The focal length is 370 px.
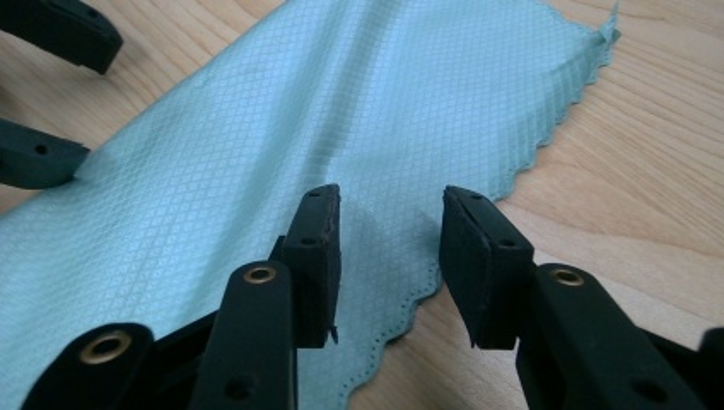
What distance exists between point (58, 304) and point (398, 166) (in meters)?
0.111

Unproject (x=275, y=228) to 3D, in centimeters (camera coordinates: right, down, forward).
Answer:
(-2.2, 0.6, 9.7)

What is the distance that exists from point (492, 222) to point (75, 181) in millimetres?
133

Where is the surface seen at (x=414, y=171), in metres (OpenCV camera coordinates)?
(0.018, -0.011, 0.126)

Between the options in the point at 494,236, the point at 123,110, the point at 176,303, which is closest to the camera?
the point at 494,236

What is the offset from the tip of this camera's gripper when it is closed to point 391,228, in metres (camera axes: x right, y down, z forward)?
(0.001, 0.001, 0.004)

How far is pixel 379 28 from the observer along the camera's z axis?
0.161 meters

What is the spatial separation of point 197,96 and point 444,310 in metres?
0.117

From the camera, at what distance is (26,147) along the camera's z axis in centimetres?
10.2

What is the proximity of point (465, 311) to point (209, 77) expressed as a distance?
0.418 ft

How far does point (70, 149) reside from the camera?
112 mm

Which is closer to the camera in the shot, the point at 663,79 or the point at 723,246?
the point at 723,246

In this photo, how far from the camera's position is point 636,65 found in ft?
0.486

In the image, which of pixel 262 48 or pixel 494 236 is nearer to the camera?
pixel 494 236

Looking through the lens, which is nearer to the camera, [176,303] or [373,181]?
[176,303]

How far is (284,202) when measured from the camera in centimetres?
10.3

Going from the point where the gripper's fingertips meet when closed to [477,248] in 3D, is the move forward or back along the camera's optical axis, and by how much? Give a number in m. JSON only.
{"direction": "back", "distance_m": 0.039}

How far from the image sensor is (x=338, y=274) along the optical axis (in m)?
0.091

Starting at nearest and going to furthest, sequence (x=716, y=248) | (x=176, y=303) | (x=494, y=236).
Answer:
1. (x=494, y=236)
2. (x=176, y=303)
3. (x=716, y=248)

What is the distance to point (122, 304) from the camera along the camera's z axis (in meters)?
0.094

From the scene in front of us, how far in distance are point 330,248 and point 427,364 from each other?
0.046 m

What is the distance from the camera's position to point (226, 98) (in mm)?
141

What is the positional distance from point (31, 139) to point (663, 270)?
0.612 ft

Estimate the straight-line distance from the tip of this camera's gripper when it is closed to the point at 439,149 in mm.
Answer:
37

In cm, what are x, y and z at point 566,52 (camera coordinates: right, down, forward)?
(8.4, -6.3, 15.1)

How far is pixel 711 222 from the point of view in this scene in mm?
115

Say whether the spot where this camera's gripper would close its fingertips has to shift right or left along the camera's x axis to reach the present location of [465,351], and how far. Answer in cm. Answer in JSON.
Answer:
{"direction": "right", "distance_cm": 1.9}
